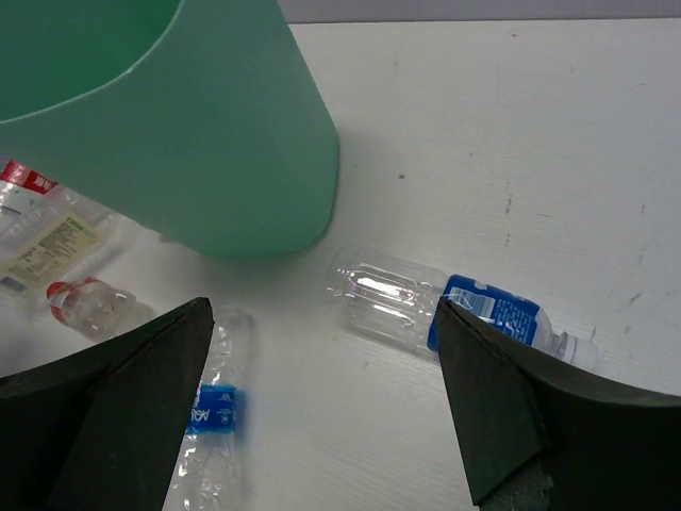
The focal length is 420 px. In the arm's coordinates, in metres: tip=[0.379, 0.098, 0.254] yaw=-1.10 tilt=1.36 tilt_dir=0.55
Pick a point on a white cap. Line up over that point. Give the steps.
White cap: pixel (580, 350)
Going straight down, the gripper lands at: (427, 398)
Error right in the image: about 0.116 m
Error up in the image: about 0.022 m
Image right, in the arm's axes = (cos(yaw), sin(yaw)) = (cos(-1.10), sin(-1.10)) = (0.454, -0.891)
Image up, in the arm's axes = (-sin(yaw), cos(yaw)) = (0.891, 0.454)
Move = error right * image right + error up * image up = 0.116 * (0.454, -0.891) + 0.022 * (0.891, 0.454) = (0.072, -0.093) m
New position = tip + move = (0.379, 0.098) + (0.072, -0.093) = (0.451, 0.005) m
Distance to move = sqrt(0.072^2 + (-0.093)^2) = 0.118 m
Lined up before the move (within 0.02 m)? 0.118 >= 0.02, so no
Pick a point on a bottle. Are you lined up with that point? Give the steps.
Bottle: pixel (391, 295)
Going straight down, the gripper lands at: (427, 398)
Error right in the image: about -0.026 m
Error up in the image: about 0.095 m
Image right, in the arm's axes = (cos(yaw), sin(yaw)) = (cos(-1.10), sin(-1.10)) = (0.454, -0.891)
Image up, in the arm's axes = (-sin(yaw), cos(yaw)) = (0.891, 0.454)
Move = error right * image right + error up * image up = -0.026 * (0.454, -0.891) + 0.095 * (0.891, 0.454) = (0.073, 0.066) m
New position = tip + move = (0.379, 0.098) + (0.073, 0.066) = (0.452, 0.164) m
Distance to move = sqrt(0.073^2 + 0.066^2) = 0.098 m
Lined up (within 0.02 m)? 0.098 >= 0.02, so no
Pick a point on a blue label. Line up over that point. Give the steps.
Blue label: pixel (509, 313)
Going straight down, the gripper lands at: (427, 398)
Error right in the image: about 0.071 m
Error up in the image: about 0.048 m
Image right, in the arm's axes = (cos(yaw), sin(yaw)) = (cos(-1.10), sin(-1.10)) = (0.454, -0.891)
Image up, in the arm's axes = (-sin(yaw), cos(yaw)) = (0.891, 0.454)
Move = error right * image right + error up * image up = 0.071 * (0.454, -0.891) + 0.048 * (0.891, 0.454) = (0.075, -0.041) m
New position = tip + move = (0.379, 0.098) + (0.075, -0.041) = (0.454, 0.057) m
Distance to move = sqrt(0.075^2 + (-0.041)^2) = 0.085 m
Lined up before the move (within 0.02 m)? 0.085 >= 0.02, so no
